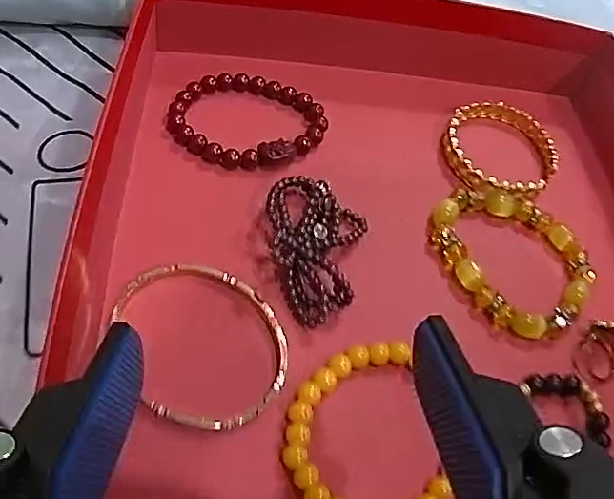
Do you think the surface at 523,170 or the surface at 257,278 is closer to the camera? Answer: surface at 257,278
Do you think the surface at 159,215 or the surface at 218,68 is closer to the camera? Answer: surface at 159,215
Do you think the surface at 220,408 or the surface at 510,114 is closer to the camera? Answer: surface at 220,408
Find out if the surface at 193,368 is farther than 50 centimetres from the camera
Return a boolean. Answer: false
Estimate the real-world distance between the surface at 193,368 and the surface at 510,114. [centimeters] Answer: 19.6
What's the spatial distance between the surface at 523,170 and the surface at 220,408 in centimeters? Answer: 17.6
